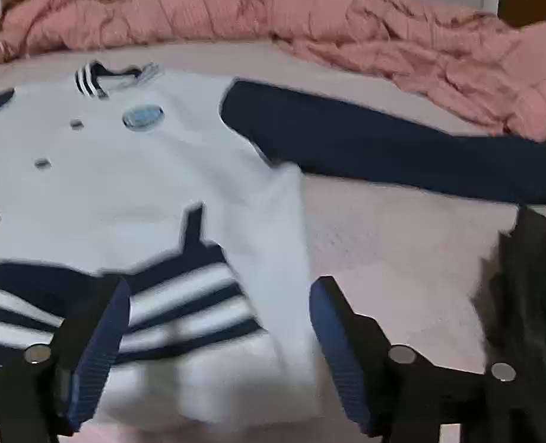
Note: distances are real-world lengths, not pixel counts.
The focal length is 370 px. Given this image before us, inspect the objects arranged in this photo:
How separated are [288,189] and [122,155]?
7.75 inches

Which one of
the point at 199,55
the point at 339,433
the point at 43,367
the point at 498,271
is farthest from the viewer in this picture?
the point at 199,55

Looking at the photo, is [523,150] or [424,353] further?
[523,150]

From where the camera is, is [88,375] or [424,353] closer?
[88,375]

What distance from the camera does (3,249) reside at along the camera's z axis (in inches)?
9.48

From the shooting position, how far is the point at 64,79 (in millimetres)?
621

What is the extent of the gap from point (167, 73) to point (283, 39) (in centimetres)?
36.2

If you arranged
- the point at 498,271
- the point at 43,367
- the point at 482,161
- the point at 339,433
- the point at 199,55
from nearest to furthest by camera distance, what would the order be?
the point at 43,367 → the point at 339,433 → the point at 498,271 → the point at 482,161 → the point at 199,55

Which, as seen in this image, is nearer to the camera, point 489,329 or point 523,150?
point 489,329

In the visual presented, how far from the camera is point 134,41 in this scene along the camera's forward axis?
83.3 centimetres

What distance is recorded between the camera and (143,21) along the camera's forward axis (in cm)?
81.6

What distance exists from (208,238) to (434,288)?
175 mm

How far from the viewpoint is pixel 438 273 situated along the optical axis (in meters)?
0.264

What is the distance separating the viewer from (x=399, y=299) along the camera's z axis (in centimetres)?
24.3

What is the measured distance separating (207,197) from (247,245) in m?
0.081

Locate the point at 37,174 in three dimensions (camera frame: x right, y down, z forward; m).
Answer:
(-0.257, -0.048, 0.339)

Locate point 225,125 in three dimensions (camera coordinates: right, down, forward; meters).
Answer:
(-0.060, -0.125, 0.462)

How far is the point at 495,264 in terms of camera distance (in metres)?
0.272

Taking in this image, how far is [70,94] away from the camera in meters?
0.543

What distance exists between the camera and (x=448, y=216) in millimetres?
326

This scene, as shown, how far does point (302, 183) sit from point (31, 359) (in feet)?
1.030

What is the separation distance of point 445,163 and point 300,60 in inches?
19.32

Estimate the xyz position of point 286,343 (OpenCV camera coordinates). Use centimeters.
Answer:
(0.9, 6.8, 19.6)
